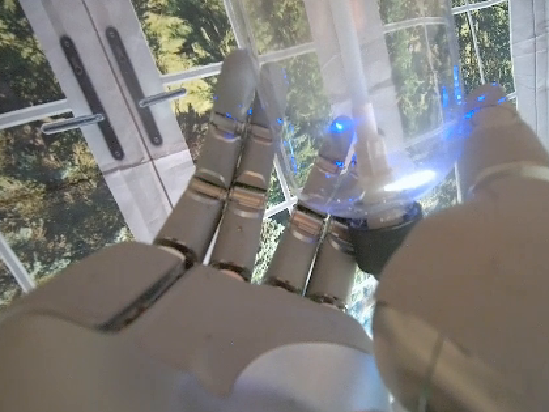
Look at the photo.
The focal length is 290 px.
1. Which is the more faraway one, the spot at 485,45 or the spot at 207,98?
I'd go with the spot at 485,45.
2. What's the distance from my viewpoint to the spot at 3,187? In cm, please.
34.2 centimeters.
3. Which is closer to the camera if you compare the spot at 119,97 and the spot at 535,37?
The spot at 119,97, I think.
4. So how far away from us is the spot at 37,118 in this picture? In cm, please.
About 34.4 centimeters from the camera.
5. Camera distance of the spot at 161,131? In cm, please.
Close to 38.9 centimeters.
